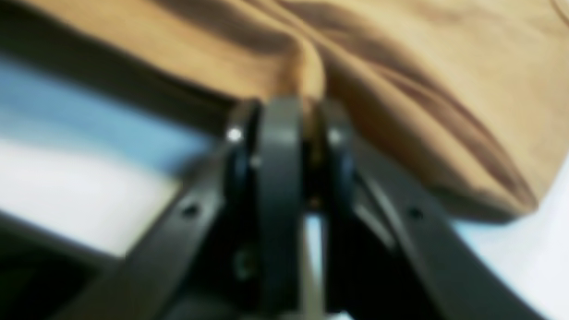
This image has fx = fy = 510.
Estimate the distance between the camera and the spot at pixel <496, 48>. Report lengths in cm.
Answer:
17
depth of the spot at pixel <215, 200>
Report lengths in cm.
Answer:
9
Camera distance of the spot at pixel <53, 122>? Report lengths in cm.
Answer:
13
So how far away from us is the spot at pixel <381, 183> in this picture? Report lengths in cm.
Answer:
9
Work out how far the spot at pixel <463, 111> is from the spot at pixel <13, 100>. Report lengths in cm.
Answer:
12
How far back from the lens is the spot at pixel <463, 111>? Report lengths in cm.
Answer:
14
